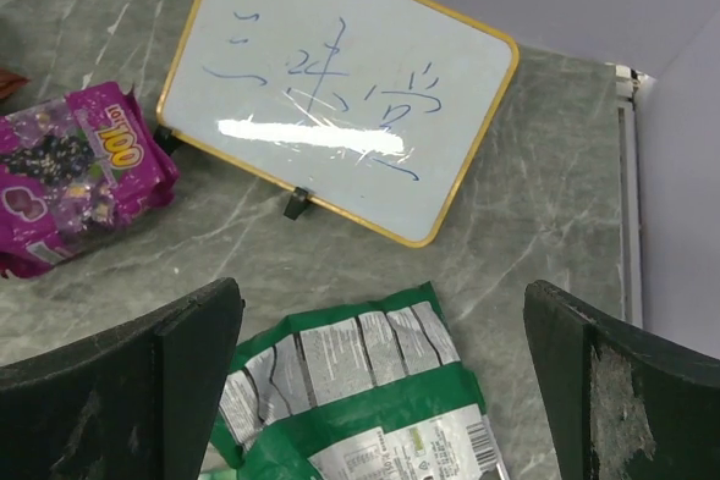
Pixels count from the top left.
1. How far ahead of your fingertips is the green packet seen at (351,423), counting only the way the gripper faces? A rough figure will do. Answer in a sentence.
The axial distance from the jaws to the green packet seen at (351,423) is 39mm.
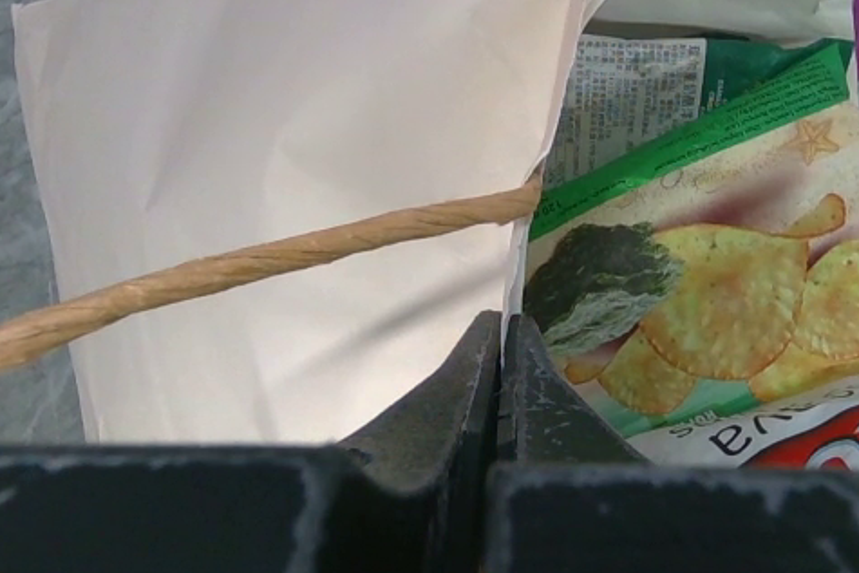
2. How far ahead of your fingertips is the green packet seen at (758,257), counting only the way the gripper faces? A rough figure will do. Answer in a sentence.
The axial distance from the jaws to the green packet seen at (758,257) is 92mm.
